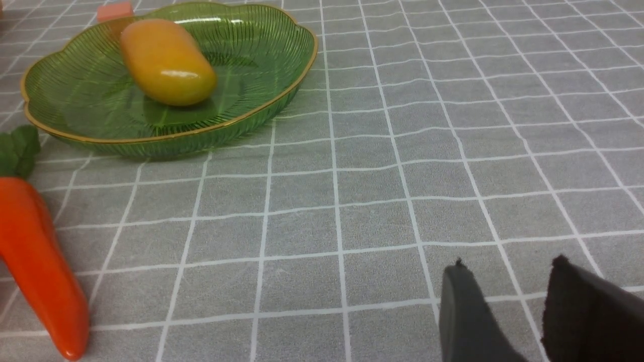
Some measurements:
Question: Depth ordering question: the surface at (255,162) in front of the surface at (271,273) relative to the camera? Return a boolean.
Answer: False

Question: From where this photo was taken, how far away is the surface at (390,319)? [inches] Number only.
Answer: 9.5

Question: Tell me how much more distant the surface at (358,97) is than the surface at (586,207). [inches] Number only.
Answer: 4.7

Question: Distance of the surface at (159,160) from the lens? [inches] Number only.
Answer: 14.2

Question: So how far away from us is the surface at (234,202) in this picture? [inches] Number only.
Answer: 12.5

